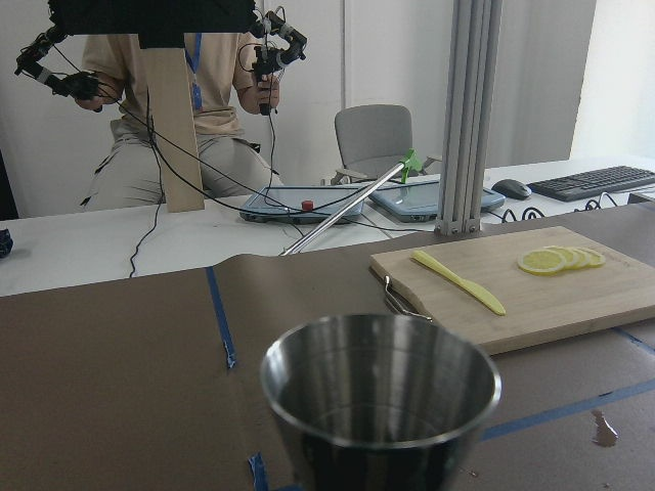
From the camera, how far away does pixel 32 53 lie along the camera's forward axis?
1.189 m

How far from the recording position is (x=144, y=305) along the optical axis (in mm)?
576

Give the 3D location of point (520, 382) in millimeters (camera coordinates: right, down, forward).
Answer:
(175, 122, 433)

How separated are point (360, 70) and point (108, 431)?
2.538m

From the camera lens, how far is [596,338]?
0.496 metres

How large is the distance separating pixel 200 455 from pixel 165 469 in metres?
0.026

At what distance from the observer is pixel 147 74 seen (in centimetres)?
110.6

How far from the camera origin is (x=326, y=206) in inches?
45.11

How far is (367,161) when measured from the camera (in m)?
2.318

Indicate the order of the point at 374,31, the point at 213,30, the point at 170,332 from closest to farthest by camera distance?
1. the point at 170,332
2. the point at 213,30
3. the point at 374,31

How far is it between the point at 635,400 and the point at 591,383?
0.035 metres

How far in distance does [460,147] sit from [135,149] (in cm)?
113.2

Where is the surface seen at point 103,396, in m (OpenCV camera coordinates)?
(-0.201, 0.133, 0.425)

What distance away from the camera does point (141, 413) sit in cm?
40.4

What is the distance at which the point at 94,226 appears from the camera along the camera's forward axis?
1149 mm

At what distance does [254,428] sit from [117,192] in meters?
1.177

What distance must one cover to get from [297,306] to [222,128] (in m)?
1.198

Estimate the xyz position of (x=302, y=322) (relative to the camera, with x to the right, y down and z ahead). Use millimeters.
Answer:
(-29, 83, 530)

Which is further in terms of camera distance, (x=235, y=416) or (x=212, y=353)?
(x=212, y=353)

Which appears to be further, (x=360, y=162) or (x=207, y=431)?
(x=360, y=162)

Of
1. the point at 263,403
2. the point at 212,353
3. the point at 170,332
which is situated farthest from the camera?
the point at 170,332

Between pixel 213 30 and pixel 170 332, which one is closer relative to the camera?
pixel 170 332

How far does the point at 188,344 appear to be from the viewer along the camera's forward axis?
1.638 ft
